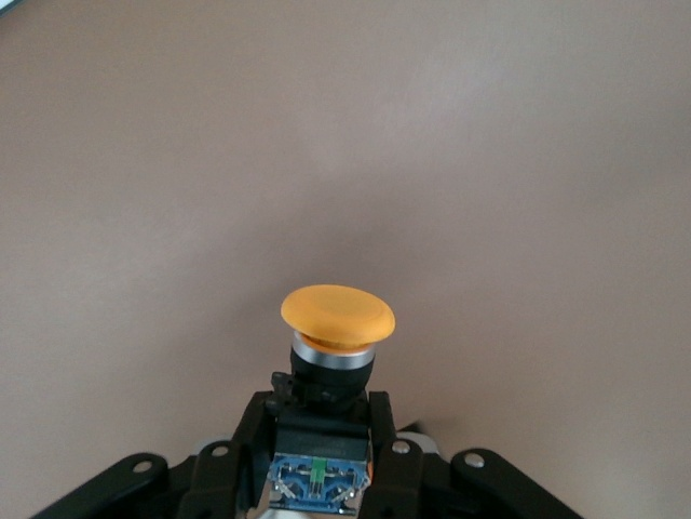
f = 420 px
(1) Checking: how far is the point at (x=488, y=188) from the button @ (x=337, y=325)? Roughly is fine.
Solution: 33 centimeters
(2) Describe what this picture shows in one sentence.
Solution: A yellow-orange mushroom-shaped push button on a black mount with a clear bluish block below it sits between black gripper parts, in front of a plain beige-grey surface.
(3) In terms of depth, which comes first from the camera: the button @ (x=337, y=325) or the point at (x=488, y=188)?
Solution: the button @ (x=337, y=325)
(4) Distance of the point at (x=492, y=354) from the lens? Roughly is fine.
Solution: 46 centimeters
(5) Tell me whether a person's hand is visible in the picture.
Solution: No, no hand is visible.
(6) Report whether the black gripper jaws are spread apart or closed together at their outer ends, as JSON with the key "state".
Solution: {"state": "spread apart"}
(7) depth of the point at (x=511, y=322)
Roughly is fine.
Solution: 45 centimeters
